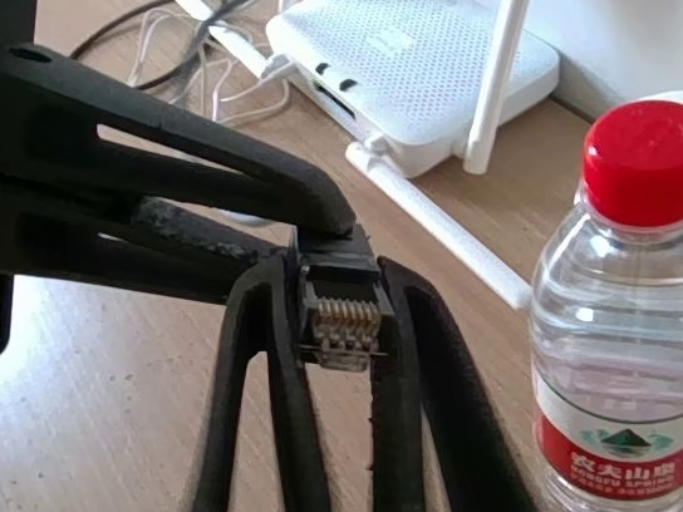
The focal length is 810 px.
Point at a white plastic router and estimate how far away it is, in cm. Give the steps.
Location: (419, 69)
Edges: (297, 86), (552, 88)
Span in pixels = sqrt((552 - 297)^2 + (88 - 86)^2) = 255 px
True span ≈ 16.3 cm
Distance from the camera = focal length * true span / span in pixels = 810 * 16.3 / 255 = 51.8 cm
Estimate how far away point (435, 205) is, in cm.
45.2
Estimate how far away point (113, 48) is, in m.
0.65
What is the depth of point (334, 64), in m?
0.52
